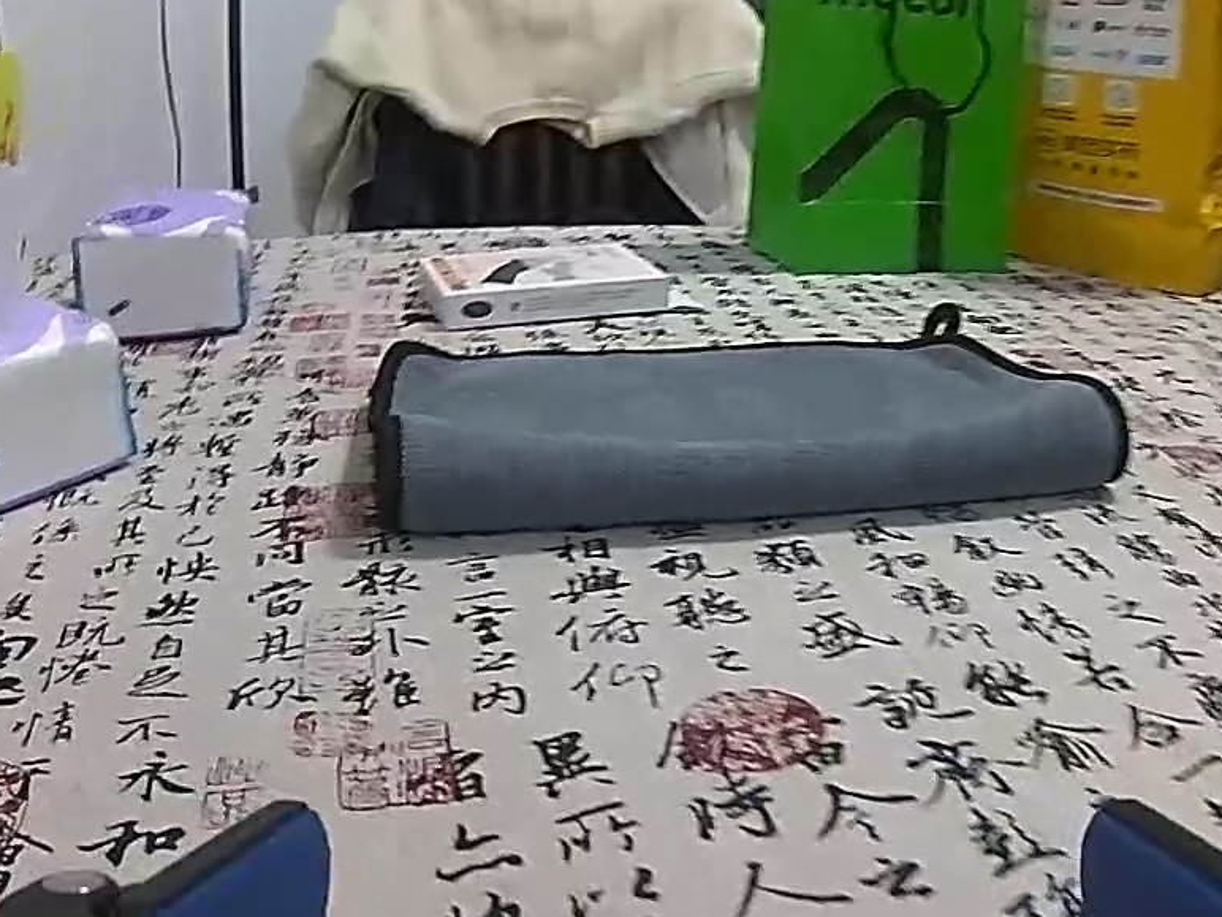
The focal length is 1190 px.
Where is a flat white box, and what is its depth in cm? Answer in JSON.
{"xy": [545, 285], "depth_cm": 65.0}
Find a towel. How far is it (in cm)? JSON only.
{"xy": [747, 444], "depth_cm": 42.5}
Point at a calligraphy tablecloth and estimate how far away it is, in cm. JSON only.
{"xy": [716, 734], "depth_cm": 31.0}
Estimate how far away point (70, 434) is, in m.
0.418
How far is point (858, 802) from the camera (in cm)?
28.5
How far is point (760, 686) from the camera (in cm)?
33.1
